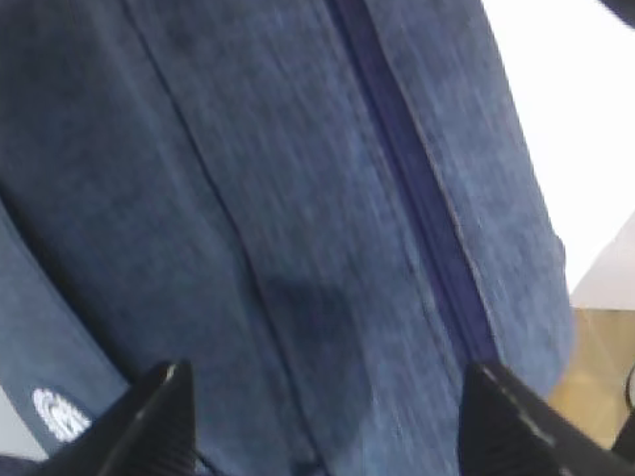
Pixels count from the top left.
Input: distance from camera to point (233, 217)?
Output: Depth: 124 mm.
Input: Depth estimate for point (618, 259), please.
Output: Roughly 1250 mm from the viewpoint.
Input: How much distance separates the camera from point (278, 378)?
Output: Roughly 125 mm.
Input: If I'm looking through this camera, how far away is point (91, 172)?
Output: Close to 135 mm.
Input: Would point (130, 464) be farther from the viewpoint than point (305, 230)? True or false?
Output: false
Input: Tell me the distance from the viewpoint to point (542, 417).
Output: 94 mm, roughly.
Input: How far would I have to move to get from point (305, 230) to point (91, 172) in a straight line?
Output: About 47 mm apart.
